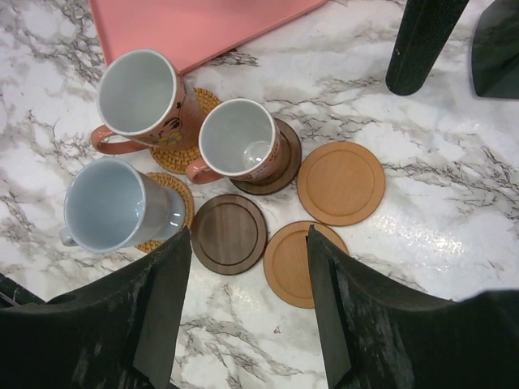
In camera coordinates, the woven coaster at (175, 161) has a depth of 0.381m.
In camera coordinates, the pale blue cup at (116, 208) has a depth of 0.331m.
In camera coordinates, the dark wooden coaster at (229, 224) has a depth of 0.357m.
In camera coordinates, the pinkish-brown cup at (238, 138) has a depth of 0.330m.
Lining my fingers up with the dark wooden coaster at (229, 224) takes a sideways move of 0.028m to the left.
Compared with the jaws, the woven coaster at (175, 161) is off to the left.
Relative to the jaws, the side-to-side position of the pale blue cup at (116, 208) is 0.145m to the left.
